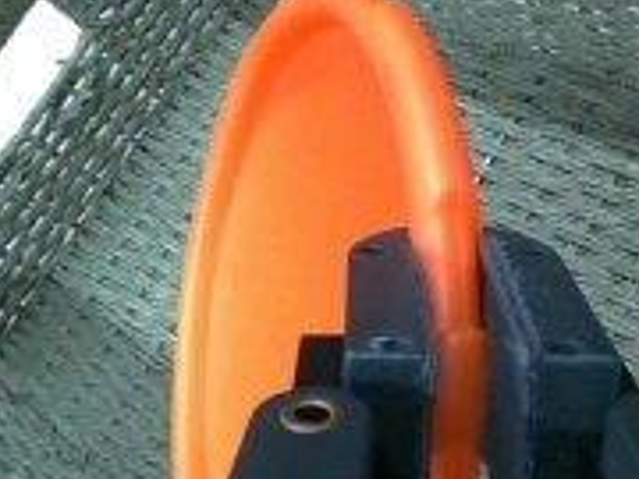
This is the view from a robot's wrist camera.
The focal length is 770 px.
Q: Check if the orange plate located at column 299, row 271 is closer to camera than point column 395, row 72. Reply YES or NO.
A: NO
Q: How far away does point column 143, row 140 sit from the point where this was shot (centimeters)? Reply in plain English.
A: Measured from the camera, point column 143, row 140 is 42.0cm away.
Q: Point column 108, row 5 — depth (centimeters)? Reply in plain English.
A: From the viewpoint of this photo, point column 108, row 5 is 37.3cm away.
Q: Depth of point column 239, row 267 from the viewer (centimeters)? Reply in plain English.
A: Measured from the camera, point column 239, row 267 is 24.0cm away.
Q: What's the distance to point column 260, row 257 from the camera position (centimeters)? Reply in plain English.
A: The distance between the lens and point column 260, row 257 is 23.2cm.
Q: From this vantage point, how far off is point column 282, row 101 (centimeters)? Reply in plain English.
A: The range from the camera to point column 282, row 101 is 22.1cm.
